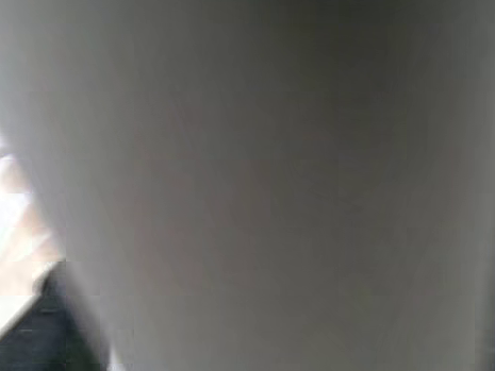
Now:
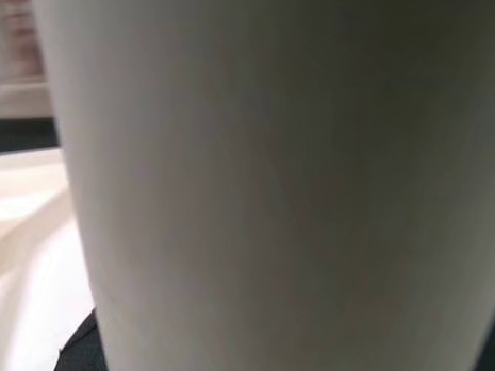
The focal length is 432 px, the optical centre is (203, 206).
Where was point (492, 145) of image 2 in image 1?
out of view
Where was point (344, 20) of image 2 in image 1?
out of view
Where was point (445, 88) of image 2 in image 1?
out of view
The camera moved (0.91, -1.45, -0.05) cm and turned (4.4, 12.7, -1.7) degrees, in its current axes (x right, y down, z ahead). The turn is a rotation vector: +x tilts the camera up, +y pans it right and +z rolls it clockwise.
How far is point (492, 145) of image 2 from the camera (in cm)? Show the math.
Match in image 1: out of view, so can't triangulate
Depth by eye ~ 4.3 cm
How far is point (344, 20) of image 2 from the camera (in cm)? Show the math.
Match in image 1: out of view, so can't triangulate
Depth by eye ~ 3.8 cm
